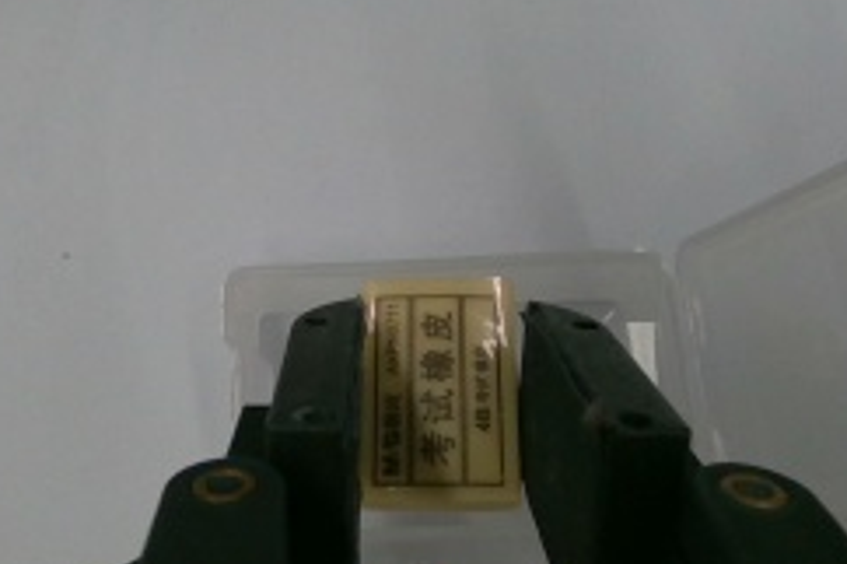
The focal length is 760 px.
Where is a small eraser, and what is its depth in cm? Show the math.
Pixel: (435, 348)
Edge pixels: (441, 282), (441, 509)
Apparent span = 509 - 282 = 227 px
Physical span ≈ 2.8 cm
Distance = focal length · physical span / apparent span = 760 · 2.8 / 227 = 9.4 cm
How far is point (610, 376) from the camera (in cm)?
7.6
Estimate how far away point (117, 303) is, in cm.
14.5
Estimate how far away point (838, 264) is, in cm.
13.7
